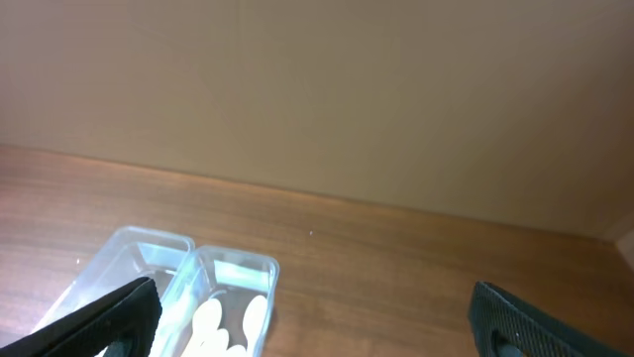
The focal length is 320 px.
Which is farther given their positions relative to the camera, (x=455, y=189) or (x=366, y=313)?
(x=455, y=189)

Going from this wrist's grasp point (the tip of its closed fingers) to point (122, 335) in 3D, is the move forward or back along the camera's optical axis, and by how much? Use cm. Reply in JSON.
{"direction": "back", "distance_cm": 1.7}

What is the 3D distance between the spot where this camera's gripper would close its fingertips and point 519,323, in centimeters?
5.2

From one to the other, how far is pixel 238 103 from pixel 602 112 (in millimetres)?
574

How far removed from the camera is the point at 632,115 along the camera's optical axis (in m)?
0.468

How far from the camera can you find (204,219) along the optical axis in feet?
2.101

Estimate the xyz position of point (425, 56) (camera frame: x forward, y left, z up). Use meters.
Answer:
(0.459, -0.160, 0.174)

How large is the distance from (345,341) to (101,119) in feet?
2.098

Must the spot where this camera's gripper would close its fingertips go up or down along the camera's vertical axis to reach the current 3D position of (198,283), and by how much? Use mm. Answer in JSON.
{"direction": "down", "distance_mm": 127}

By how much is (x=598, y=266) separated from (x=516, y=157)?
0.944 feet

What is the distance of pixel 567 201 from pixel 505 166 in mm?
157

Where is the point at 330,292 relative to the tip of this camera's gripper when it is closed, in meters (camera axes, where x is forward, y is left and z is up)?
(0.445, -0.028, -0.157)

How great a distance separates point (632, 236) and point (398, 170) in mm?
474

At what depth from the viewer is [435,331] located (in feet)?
1.637

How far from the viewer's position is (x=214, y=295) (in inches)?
20.52

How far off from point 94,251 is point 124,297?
2.015 ft

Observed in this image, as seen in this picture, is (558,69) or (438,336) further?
(438,336)

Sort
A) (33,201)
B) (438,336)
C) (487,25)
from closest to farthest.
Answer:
(487,25) < (438,336) < (33,201)

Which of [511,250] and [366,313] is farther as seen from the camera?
[511,250]

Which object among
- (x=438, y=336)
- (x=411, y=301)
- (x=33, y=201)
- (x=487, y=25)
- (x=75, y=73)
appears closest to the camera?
(x=487, y=25)

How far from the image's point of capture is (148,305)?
89mm

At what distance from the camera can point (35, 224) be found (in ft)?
2.000

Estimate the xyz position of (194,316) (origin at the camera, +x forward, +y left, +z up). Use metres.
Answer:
(0.493, 0.184, -0.215)

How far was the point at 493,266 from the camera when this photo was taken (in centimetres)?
59.5

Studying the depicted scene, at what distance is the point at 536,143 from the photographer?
526mm

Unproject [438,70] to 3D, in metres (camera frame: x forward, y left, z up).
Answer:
(0.471, -0.183, 0.157)

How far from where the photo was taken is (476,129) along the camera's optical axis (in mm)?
527
